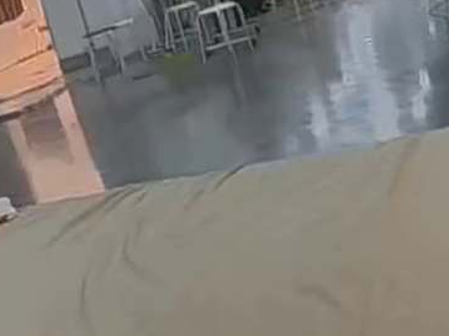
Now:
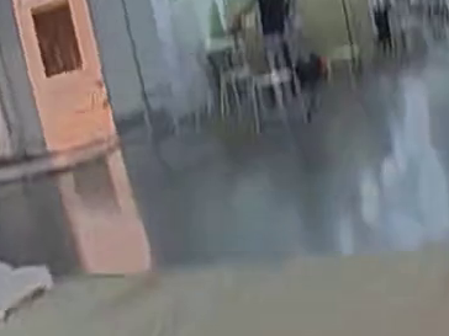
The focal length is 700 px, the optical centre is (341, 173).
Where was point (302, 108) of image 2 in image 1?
[247, 36]
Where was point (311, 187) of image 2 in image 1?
[260, 113]
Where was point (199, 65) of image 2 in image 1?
[141, 1]
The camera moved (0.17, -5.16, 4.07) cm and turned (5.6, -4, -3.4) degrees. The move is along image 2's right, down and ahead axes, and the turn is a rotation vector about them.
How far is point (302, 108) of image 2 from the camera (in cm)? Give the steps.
Same point in image 1: (247, 36)
Lens distortion: small
Corrected for the turn = (247, 36) rotated by (-5.6, 4, 3.4) degrees = (303, 103)
Parallax in y = 103 - 108 = -5 px, too small to triangulate
Depth ≈ 641.0 cm
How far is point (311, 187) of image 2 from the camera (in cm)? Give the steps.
Same point in image 1: (260, 113)
Lens distortion: small
Corrected for the turn = (260, 113) rotated by (-5.6, 4, 3.4) degrees = (311, 178)
Parallax in y = 178 - 187 = -9 px, too small to triangulate
Depth ≈ 400.7 cm
